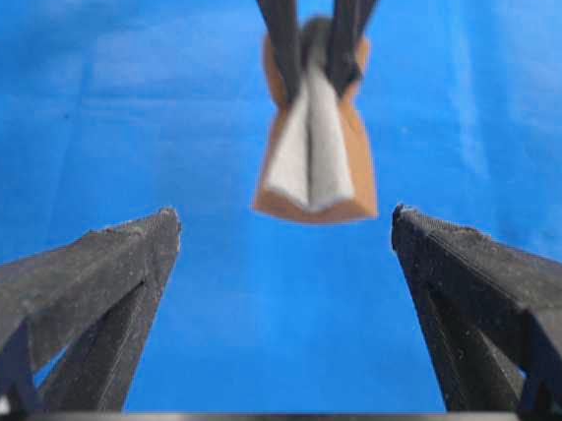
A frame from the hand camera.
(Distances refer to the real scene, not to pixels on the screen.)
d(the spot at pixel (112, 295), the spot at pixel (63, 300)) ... 2 centimeters
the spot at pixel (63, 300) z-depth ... 10 centimeters
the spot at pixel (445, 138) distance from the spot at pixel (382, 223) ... 7 centimeters
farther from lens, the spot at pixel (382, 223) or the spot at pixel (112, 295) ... The spot at pixel (382, 223)
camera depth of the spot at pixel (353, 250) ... 37 centimeters
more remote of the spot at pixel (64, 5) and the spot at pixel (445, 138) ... The spot at pixel (64, 5)
